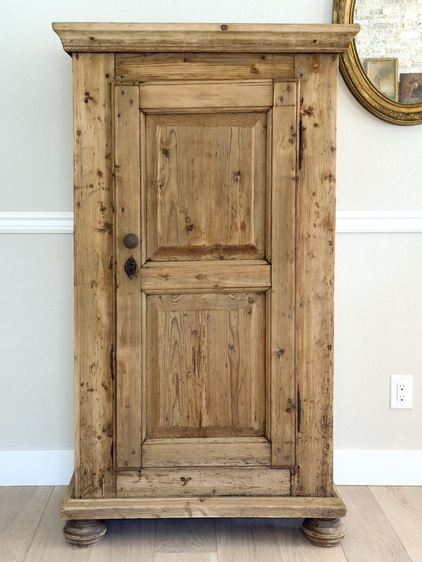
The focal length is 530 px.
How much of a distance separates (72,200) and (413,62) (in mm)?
1304

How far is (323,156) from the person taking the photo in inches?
60.2

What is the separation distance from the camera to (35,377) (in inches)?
77.7

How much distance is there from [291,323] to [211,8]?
1143mm

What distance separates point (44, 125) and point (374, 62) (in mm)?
1183

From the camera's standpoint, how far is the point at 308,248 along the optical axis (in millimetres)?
1551

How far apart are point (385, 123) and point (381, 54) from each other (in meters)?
0.23

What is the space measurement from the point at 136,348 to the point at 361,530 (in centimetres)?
92

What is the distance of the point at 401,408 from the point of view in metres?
1.99

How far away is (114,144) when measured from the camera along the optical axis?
1.51 metres

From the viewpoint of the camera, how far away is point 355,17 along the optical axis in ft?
6.10

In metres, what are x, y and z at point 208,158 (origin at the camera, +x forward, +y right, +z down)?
(1.53, -0.01, -0.35)

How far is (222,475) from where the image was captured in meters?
1.59

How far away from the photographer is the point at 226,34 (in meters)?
1.46

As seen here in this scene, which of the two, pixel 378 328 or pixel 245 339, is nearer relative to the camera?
pixel 245 339

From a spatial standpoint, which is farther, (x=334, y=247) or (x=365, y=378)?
(x=365, y=378)

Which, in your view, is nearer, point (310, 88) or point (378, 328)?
point (310, 88)

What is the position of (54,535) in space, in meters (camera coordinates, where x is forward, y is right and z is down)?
(1.66, -0.49, 0.80)

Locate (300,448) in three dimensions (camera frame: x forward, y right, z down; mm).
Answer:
(1584, 266, 499)

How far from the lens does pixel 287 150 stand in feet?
4.97

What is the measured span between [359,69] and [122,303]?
116 centimetres
